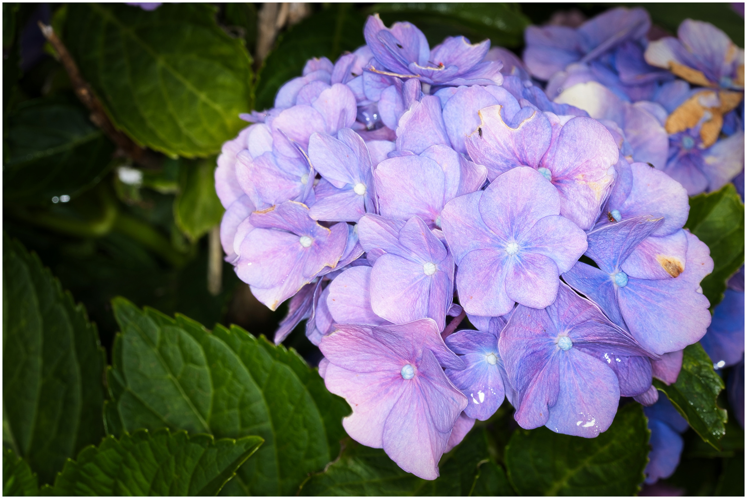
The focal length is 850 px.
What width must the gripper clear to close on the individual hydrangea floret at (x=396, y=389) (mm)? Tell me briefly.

The individual hydrangea floret at (x=396, y=389) measures 45 millimeters across.

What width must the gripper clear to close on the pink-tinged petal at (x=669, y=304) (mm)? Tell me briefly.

The pink-tinged petal at (x=669, y=304) measures 30 millimeters across.

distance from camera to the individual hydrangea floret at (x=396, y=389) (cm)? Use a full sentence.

The individual hydrangea floret at (x=396, y=389) is at a depth of 22.7 centimeters.

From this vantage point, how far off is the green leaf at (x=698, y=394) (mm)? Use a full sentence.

Seen from the camera, the green leaf at (x=698, y=394) lies at a depth of 248 millimeters.

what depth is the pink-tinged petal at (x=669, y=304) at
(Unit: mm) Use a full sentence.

The pink-tinged petal at (x=669, y=304) is at a depth of 225 millimeters.

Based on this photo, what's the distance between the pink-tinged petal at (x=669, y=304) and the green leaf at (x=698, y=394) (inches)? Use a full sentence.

The green leaf at (x=698, y=394) lies at a distance from the pink-tinged petal at (x=669, y=304) of about 1.5 inches.

